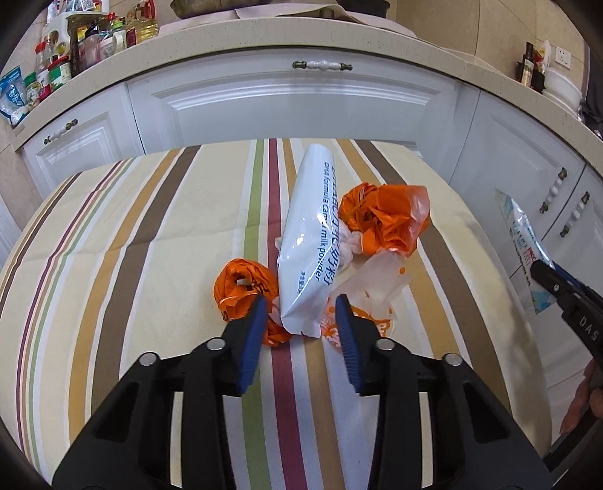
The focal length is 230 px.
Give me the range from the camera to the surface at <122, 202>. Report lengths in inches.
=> 9 in
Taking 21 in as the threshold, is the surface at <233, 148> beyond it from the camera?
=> Nope
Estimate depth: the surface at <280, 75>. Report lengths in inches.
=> 14 in
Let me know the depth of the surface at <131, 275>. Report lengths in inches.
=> 7 in
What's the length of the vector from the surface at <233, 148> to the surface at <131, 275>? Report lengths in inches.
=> 10 in
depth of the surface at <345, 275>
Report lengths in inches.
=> 7 in
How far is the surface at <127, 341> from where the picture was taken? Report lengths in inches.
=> 5 in
